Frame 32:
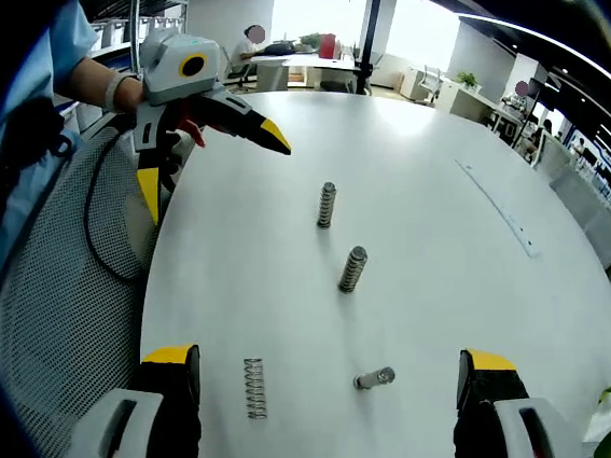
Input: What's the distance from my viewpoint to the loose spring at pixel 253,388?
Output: The depth is 14.6 cm.
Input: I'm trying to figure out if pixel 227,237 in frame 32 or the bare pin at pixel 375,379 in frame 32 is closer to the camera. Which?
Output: Should be the bare pin at pixel 375,379 in frame 32.
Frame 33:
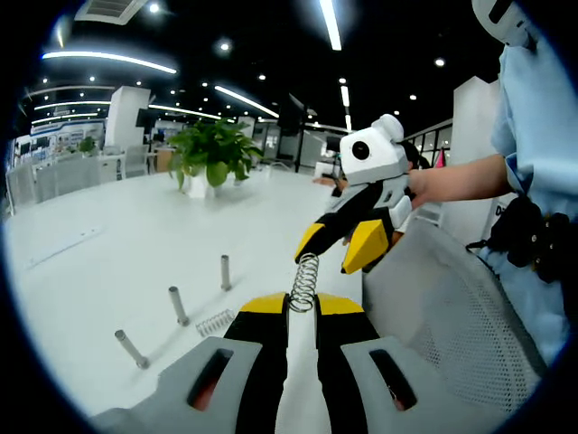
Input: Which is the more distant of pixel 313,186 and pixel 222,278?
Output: pixel 313,186
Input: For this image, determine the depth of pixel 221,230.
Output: Approximately 44.2 cm.
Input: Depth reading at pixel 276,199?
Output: Close to 79.0 cm.
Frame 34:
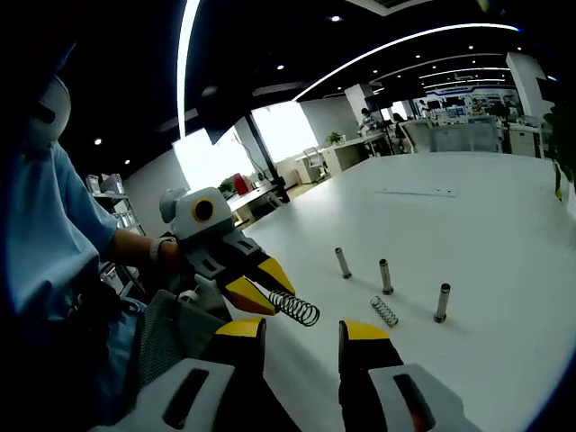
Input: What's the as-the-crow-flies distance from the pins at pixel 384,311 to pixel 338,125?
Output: My estimate is 605.2 cm.
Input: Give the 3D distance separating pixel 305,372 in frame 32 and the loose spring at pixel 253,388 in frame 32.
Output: They're about 4.6 cm apart.
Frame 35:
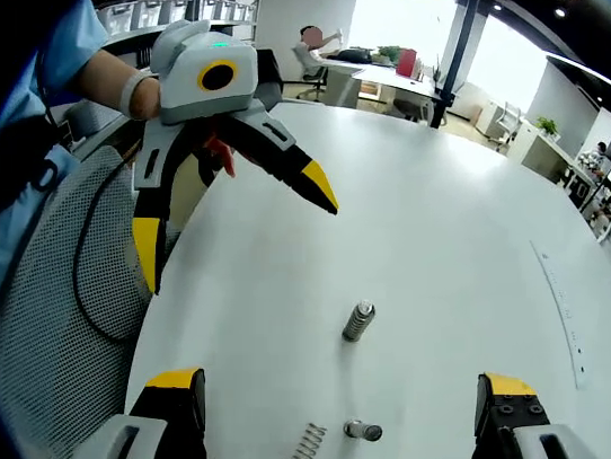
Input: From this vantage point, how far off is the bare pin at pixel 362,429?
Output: 10.8 cm from the camera.
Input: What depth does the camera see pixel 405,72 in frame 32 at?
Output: About 347.2 cm from the camera.
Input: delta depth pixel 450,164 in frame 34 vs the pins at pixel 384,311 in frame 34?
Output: 34.9 cm, approximately.
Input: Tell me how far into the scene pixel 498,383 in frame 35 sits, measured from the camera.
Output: Maybe 6.3 cm.
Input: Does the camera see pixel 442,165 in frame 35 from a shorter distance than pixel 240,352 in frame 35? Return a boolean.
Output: False
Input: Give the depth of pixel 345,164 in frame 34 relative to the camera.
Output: That's 372.3 cm.
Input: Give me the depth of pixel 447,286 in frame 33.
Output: Its depth is about 17.4 cm.
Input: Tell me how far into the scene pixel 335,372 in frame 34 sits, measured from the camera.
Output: Looks like 17.6 cm.
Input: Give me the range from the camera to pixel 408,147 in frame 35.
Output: 47.7 cm.
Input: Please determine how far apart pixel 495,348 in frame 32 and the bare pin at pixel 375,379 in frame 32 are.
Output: About 17.7 cm apart.
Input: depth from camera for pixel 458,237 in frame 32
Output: Depth: 27.4 cm.
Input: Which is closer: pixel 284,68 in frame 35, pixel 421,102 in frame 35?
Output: Pixel 421,102 in frame 35 is closer to the camera.
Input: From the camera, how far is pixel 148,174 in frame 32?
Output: It's roughly 15.6 cm from the lens.
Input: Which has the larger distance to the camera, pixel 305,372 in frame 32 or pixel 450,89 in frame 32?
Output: Pixel 450,89 in frame 32 is the more distant one.
